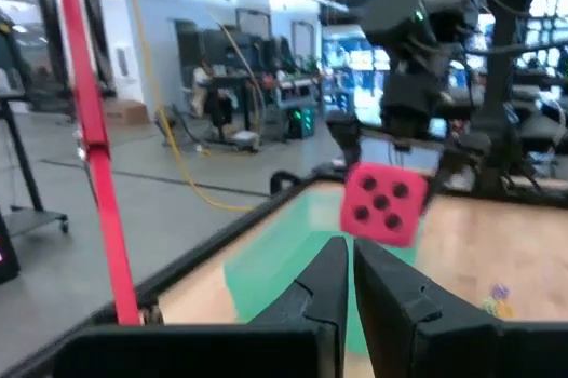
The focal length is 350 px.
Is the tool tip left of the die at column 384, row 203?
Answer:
Yep
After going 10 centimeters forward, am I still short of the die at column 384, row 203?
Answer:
Yep
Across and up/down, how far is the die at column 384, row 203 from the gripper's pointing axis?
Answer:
5.9 centimeters to the right; 8.4 centimeters down
